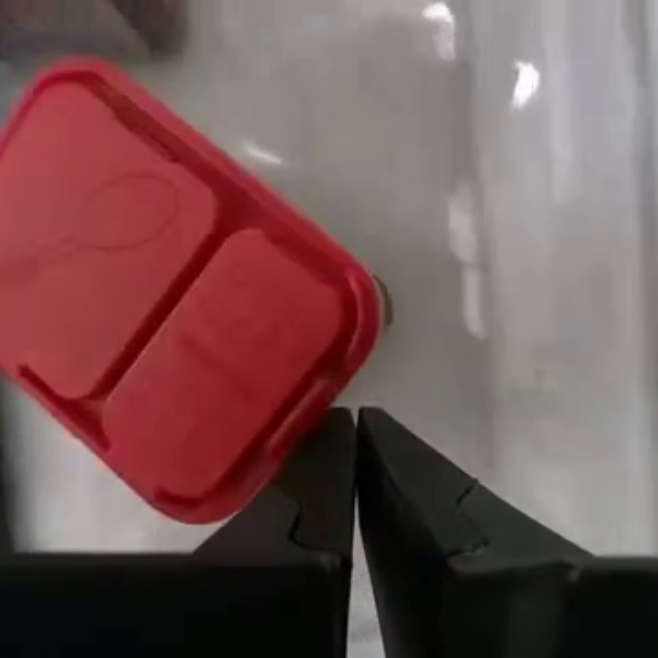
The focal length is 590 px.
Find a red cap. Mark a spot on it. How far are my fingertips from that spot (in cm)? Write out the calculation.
Where the fingertips would meet: pixel (358, 438), depth ≈ 11.0 cm
Red cap: pixel (309, 395), depth ≈ 8.6 cm
Ahead = object depth - fingertip depth = 8.6 - 11.0 = -2.4 cm
Right of the fingertips ≈ -0.9 cm
Down from the fingertips ≈ -1.0 cm
Total distance = sqrt(ahead^2 + right^2 + down^2) = sqrt((-2.4)^2 + (-0.9)^2 + (-1.0)^2) = 2.8 cm
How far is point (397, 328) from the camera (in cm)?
16.6
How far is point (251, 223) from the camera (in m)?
0.086
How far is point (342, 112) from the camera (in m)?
0.165
